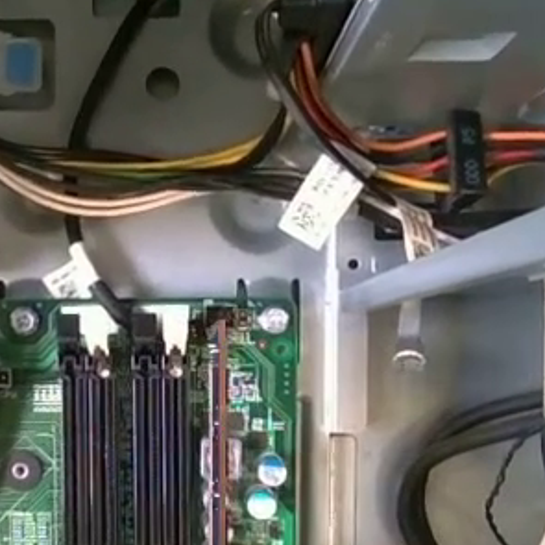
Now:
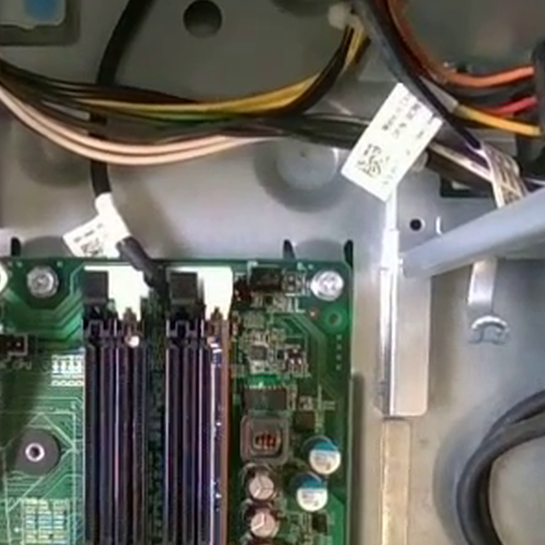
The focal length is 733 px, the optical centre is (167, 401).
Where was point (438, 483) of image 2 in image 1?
[380, 491]
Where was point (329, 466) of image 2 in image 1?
[277, 479]
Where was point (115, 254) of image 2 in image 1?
[87, 294]
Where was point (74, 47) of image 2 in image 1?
[50, 111]
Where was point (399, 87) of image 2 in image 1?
[325, 155]
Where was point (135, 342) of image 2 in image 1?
[106, 374]
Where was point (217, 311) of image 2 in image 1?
[175, 347]
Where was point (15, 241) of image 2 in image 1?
[0, 283]
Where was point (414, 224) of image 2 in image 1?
[352, 263]
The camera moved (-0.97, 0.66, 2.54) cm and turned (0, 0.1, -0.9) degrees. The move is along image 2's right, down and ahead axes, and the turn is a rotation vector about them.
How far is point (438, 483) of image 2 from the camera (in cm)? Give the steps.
Same point in image 1: (380, 491)
Lens distortion: small
Without the rotation = (380, 491) rotated by (0, -0.1, 0.9) degrees = (377, 494)
Parallax in x = 377 - 438 = -61 px
Pixels from centre = 377 - 167 = 210 px
Depth = (focal length * move right - pixels from centre * move ahead) / parallax = (733 * (-0.97) - 210 * 2.54) / (-61) = (-711.01 - 533.4) / (-61) = -1244.41 / (-61) = 20.4 cm
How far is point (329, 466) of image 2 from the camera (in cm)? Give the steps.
Same point in image 1: (277, 479)
Lens distortion: small
Without the rotation = (277, 479) rotated by (0, -0.1, 0.9) degrees = (274, 481)
Parallax in x = 274 - 329 = -55 px
Pixels from centre = 274 - 167 = 107 px
Depth = (focal length * move right - pixels from centre * move ahead) / parallax = (733 * (-0.97) - 107 * 2.54) / (-55) = (-711.01 - 271.78) / (-55) = -982.79 / (-55) = 17.9 cm
